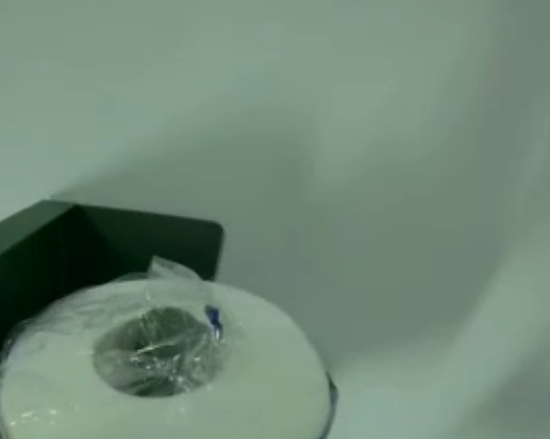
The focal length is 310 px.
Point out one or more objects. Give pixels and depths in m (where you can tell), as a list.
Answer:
- dark grey wall-mounted paper holder (1, 302): 0.073 m
- roll (161, 427)

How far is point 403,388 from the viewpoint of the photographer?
218 mm

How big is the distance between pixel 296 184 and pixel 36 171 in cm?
13.0

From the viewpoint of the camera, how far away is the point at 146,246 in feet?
0.496

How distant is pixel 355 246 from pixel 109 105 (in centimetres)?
14.1

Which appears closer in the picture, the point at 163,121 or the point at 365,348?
the point at 163,121

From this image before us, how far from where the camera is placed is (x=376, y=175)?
0.167 metres

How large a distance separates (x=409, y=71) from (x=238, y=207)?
10.6cm

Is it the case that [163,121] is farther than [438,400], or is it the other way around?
[438,400]

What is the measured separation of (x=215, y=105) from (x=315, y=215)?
7.1cm

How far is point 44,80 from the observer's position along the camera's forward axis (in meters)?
0.120

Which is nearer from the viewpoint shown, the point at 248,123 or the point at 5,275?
the point at 5,275

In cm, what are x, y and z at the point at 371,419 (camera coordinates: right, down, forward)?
(8.5, 14.9, 22.3)

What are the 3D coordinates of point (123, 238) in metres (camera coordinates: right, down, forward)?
(-0.075, 0.007, 0.148)

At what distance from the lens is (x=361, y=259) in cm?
17.9

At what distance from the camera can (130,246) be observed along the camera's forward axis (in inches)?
5.88

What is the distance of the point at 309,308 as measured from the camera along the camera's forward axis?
0.182m

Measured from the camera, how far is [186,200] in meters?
0.151
